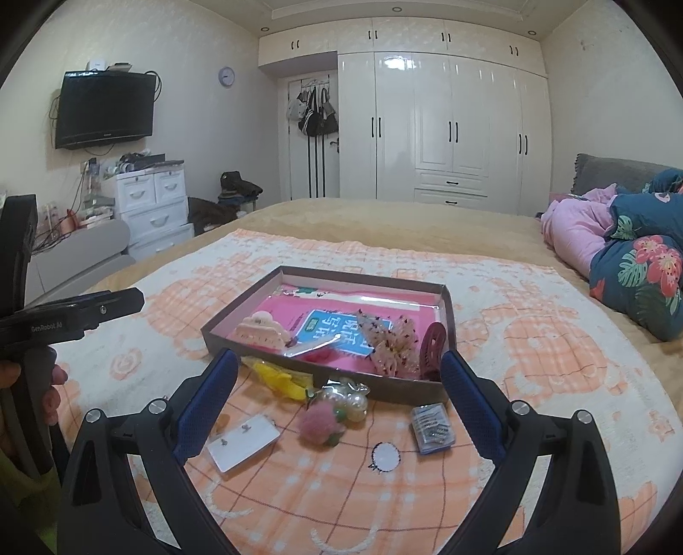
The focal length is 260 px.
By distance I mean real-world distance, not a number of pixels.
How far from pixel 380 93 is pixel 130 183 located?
2.393m

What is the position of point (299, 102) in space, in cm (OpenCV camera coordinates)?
(-51.0, -232.7, 281.8)

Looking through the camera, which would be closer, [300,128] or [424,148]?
[424,148]

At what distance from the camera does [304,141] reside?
3077mm

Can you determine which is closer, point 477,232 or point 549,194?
point 477,232

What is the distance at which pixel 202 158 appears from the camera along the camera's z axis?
6.387ft

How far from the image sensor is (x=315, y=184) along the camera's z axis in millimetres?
3288

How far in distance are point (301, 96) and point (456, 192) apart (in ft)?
7.566

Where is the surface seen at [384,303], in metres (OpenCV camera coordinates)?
(0.075, 0.037, 0.427)

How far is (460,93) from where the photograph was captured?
193.7 centimetres

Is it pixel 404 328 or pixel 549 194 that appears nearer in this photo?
pixel 404 328

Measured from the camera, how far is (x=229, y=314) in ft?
1.151

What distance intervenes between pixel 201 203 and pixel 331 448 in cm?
187.1

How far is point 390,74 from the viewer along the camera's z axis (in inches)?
80.76

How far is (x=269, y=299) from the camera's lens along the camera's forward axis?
44.5 centimetres

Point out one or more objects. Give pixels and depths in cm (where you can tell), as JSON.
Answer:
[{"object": "earring card", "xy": [243, 442], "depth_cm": 18.2}, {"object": "shallow box", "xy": [222, 337]}, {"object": "television", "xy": [104, 108]}, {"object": "bed", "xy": [384, 218]}, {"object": "pin case", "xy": [432, 428], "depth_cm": 18.9}]

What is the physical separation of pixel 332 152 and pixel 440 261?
2.907 meters

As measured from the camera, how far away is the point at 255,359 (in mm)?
258
